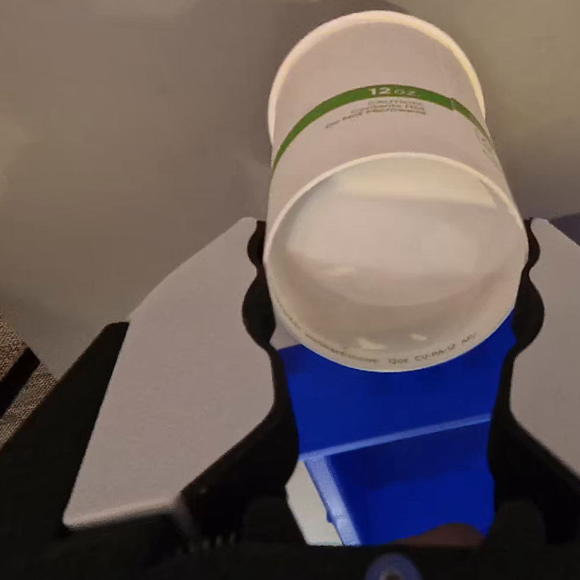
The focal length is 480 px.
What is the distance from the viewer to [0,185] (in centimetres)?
25.0

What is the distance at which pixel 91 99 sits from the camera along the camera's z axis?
22.1cm

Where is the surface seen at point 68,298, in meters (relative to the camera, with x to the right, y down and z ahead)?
(-0.109, 0.002, 0.287)

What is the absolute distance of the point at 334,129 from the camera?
0.353 feet

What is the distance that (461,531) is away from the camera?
116mm

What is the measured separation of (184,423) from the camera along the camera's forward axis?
7.7 cm

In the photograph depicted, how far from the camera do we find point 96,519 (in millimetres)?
68

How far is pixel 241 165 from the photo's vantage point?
0.762 ft

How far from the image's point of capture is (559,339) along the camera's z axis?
77mm

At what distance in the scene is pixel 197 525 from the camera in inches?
2.74
